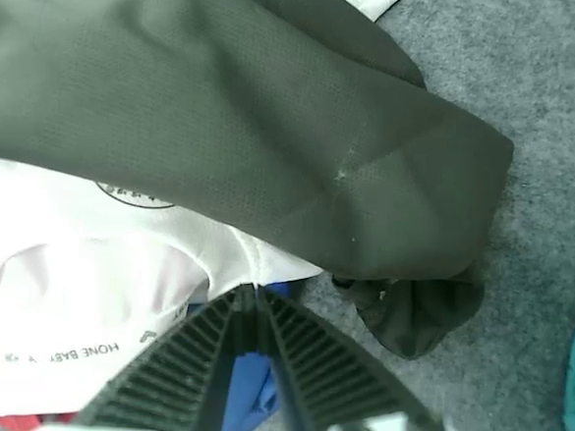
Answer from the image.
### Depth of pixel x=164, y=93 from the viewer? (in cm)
Somewhere near 13 cm.

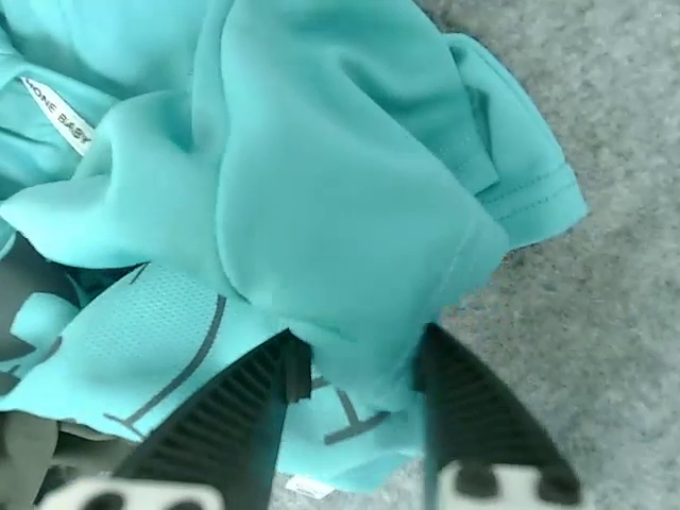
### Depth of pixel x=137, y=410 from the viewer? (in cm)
Somewhere near 13 cm.

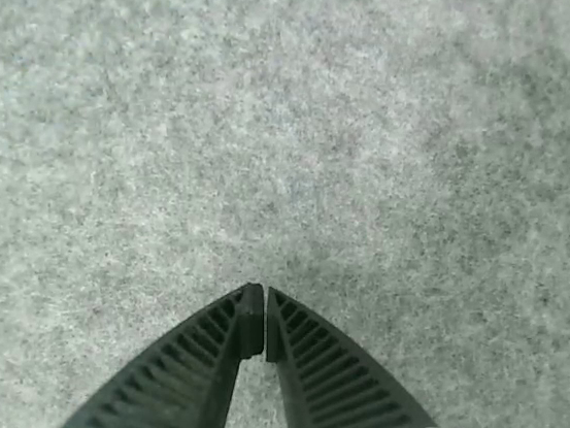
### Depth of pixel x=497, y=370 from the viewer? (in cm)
Somewhere near 13 cm.

